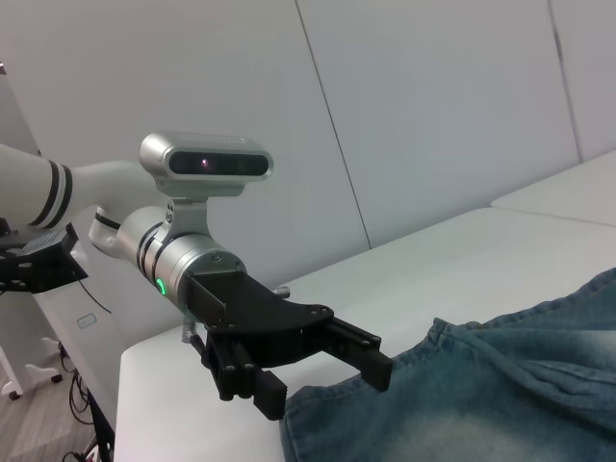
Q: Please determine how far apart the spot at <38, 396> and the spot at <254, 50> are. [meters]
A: 2.242 m
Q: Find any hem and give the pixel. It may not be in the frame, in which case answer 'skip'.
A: <298, 419>
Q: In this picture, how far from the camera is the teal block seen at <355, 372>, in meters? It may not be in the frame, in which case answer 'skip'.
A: skip
